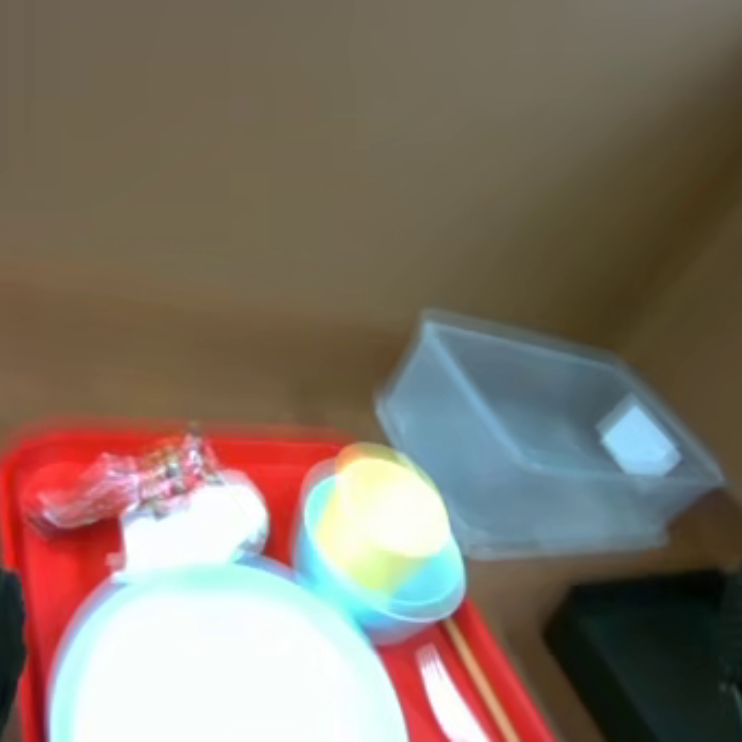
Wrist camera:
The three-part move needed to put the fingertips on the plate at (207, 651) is 0.088 m left, 0.239 m down and 0.198 m forward.
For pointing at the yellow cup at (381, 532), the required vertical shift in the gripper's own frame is down.
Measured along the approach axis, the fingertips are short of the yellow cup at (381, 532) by 0.246 m.
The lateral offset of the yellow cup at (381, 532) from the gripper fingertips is 0.006 m right.
